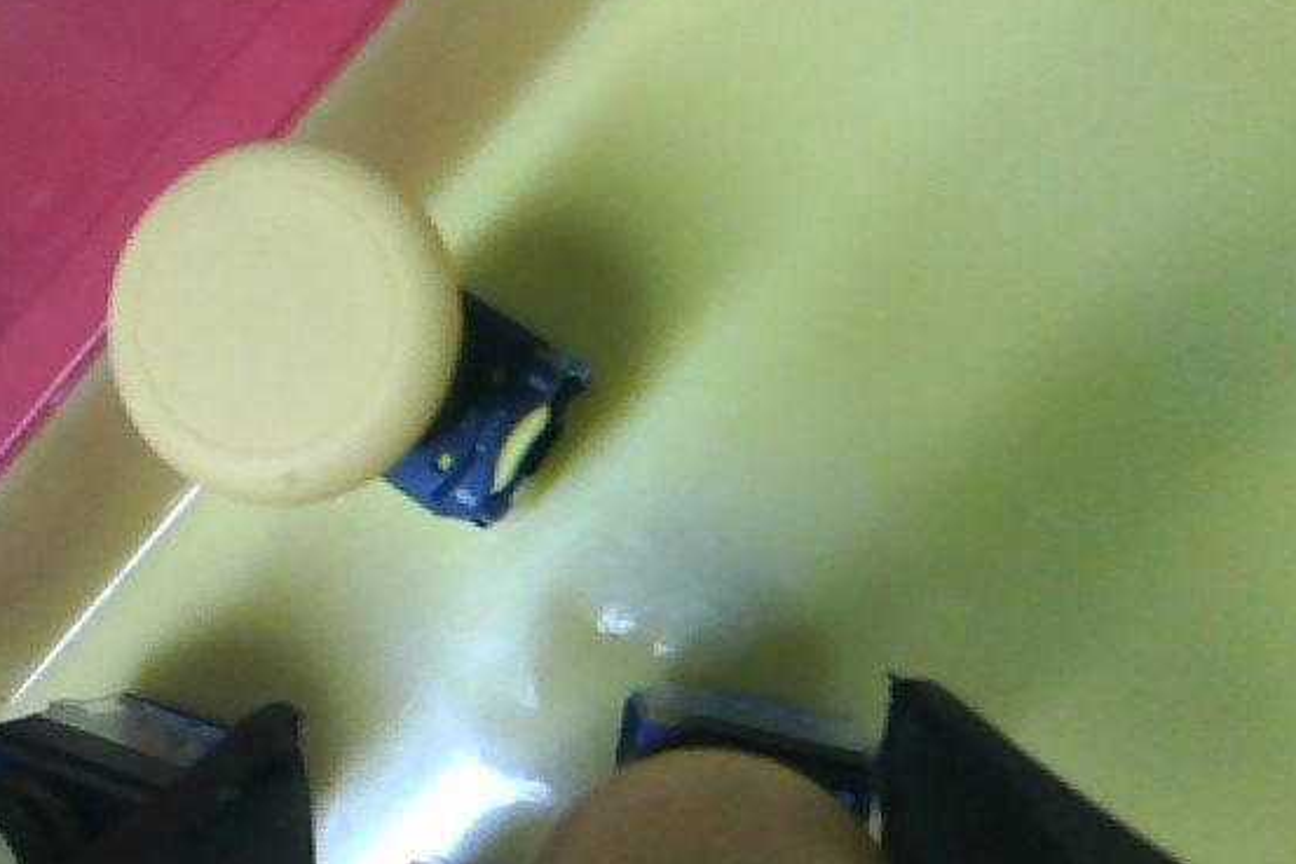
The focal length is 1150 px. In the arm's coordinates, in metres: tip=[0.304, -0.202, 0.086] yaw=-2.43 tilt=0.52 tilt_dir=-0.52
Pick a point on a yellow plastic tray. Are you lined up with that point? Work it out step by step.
Yellow plastic tray: pixel (931, 242)
Going straight down, the gripper lands at: (612, 783)
Error right in the image: about 0.041 m
Error up in the image: about 0.074 m
Image right, in the arm's axes = (cos(yaw), sin(yaw)) = (cos(-2.43), sin(-2.43)) = (-0.757, -0.653)
Image up, in the arm's axes = (-sin(yaw), cos(yaw)) = (0.653, -0.757)
Move = error right * image right + error up * image up = 0.041 * (-0.757, -0.653) + 0.074 * (0.653, -0.757) = (0.017, -0.083) m
Target = tip + move = (0.304, -0.202) + (0.017, -0.083) = (0.321, -0.285) m
Length of the move = sqrt(0.017^2 + (-0.083)^2) = 0.085 m
Lined up (within 0.02 m)? 0.085 >= 0.02, so no
